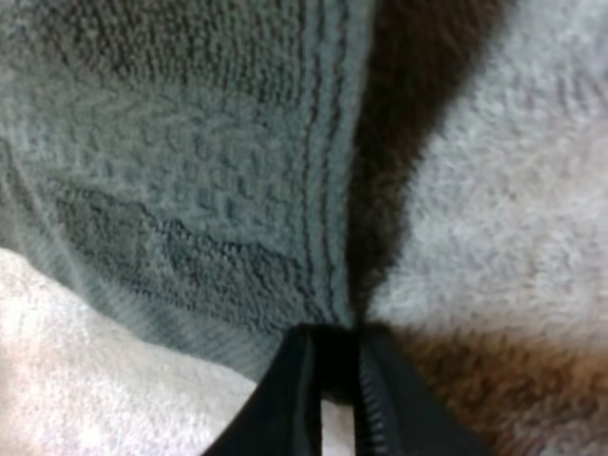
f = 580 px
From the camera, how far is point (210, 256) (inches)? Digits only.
4.9
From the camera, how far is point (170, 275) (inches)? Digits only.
5.3
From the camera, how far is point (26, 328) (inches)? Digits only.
10.0
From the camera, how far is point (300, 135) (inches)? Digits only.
3.8
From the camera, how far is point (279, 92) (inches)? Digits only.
3.7
